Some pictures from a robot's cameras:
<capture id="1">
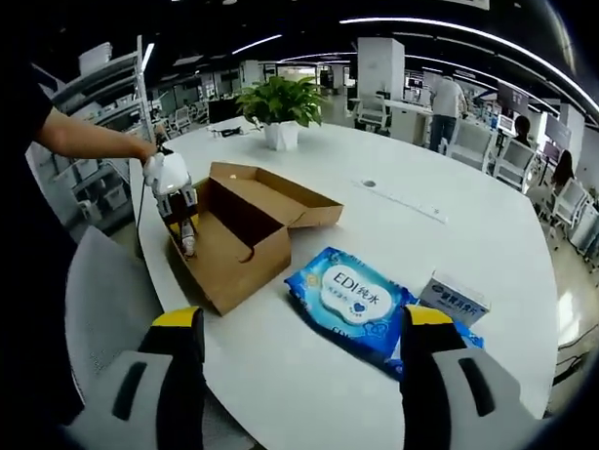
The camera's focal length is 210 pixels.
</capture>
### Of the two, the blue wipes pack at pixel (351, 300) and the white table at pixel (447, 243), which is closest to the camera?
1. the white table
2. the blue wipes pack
2

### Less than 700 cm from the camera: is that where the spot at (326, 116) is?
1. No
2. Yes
2

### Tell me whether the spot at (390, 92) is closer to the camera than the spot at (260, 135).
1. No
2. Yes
1

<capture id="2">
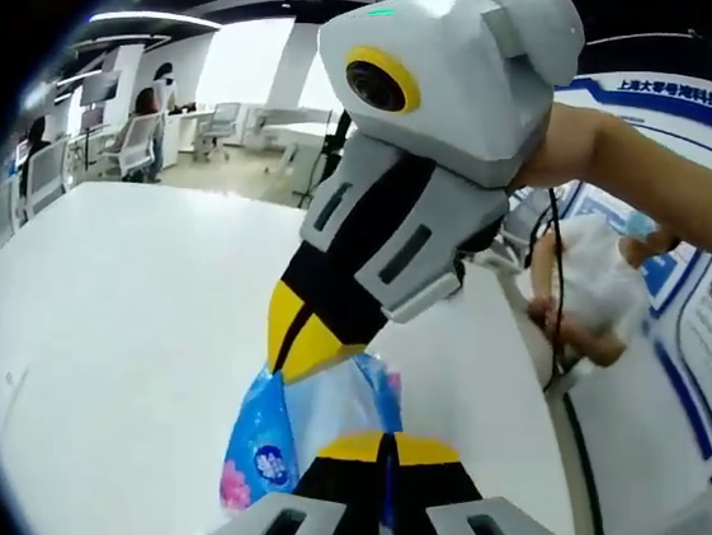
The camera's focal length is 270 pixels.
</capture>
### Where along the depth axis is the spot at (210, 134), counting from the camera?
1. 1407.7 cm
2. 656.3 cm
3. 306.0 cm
3

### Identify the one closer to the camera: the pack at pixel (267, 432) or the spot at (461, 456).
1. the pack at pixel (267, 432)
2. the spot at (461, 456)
1

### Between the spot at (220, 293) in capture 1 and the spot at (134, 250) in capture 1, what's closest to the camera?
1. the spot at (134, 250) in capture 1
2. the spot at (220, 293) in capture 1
2

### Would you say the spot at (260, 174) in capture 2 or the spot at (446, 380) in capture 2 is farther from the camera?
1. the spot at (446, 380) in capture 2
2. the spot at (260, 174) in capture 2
2

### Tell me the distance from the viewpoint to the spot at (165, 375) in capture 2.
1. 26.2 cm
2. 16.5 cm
2

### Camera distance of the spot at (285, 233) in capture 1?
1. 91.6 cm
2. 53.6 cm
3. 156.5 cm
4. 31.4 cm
4

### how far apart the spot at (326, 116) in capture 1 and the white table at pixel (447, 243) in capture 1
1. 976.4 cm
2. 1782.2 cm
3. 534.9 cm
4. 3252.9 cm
3

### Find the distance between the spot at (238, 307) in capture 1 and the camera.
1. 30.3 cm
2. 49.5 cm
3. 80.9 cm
1

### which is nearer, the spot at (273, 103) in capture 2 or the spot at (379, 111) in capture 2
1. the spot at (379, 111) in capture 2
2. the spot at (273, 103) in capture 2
1

